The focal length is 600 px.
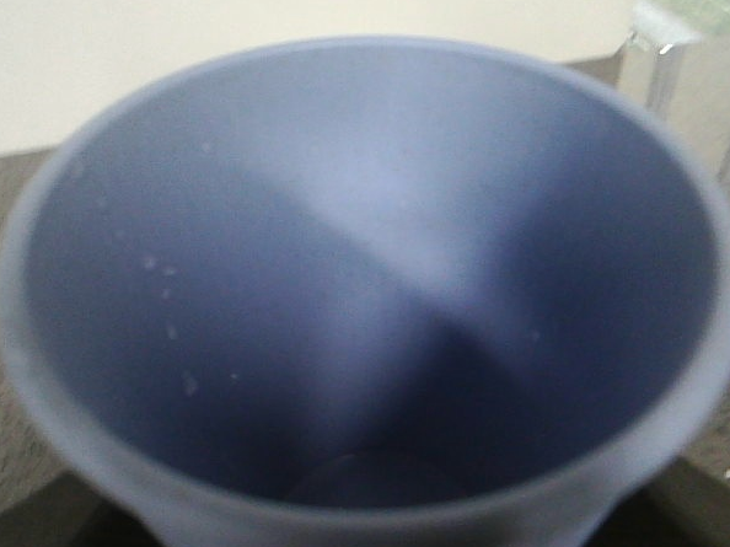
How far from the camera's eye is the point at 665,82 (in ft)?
1.331

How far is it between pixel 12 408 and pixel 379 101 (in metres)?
0.221

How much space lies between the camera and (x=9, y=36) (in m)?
0.356

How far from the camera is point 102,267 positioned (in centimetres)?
8.1

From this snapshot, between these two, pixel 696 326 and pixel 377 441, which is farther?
pixel 377 441

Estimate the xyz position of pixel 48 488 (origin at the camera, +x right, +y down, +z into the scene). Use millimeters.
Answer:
(-37, 25, 73)

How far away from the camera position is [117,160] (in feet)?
0.280

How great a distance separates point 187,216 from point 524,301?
0.208 ft

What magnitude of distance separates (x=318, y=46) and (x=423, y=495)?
10.8 centimetres

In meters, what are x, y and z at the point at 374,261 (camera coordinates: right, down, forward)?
(0.002, -0.003, 0.126)

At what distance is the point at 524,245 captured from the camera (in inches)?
4.39

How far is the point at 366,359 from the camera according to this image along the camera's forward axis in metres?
0.134

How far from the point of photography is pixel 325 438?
0.142 meters

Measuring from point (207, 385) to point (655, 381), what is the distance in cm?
7.3

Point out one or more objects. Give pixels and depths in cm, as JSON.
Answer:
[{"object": "light blue cup", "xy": [368, 280], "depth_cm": 12.7}]

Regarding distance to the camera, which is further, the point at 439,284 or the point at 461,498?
the point at 439,284

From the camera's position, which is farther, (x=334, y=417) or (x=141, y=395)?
(x=334, y=417)

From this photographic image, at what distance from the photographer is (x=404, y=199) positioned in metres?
0.122
